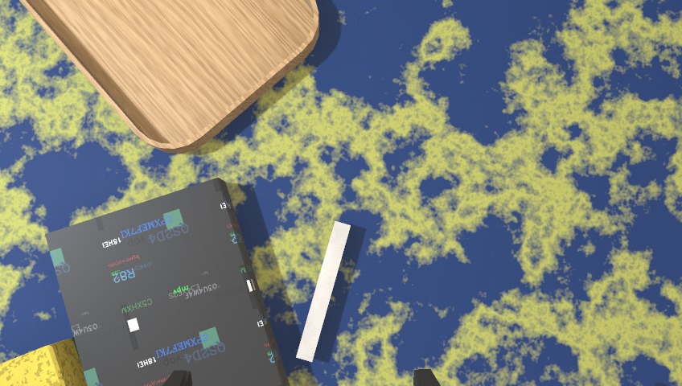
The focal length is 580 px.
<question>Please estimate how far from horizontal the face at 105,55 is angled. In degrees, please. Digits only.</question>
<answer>0</answer>
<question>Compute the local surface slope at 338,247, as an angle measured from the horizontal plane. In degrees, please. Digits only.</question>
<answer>0</answer>
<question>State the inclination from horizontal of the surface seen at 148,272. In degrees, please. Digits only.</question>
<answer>0</answer>
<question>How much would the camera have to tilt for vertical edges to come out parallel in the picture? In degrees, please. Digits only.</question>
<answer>84</answer>
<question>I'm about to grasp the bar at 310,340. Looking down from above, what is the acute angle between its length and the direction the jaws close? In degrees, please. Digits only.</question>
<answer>74</answer>
